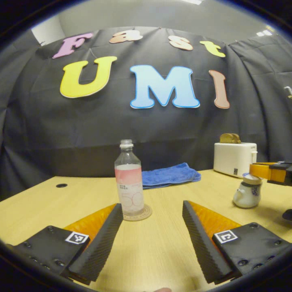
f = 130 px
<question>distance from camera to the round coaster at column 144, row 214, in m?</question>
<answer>0.301 m</answer>
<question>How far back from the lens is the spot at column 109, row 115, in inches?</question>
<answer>24.4 in</answer>
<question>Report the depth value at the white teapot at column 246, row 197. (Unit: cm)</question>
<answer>23.4 cm</answer>
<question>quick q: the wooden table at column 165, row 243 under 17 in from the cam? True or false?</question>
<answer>true</answer>
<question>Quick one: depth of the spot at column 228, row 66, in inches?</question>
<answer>27.1 in</answer>
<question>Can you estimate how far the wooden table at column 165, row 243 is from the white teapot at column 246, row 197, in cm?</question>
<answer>23.6 cm</answer>
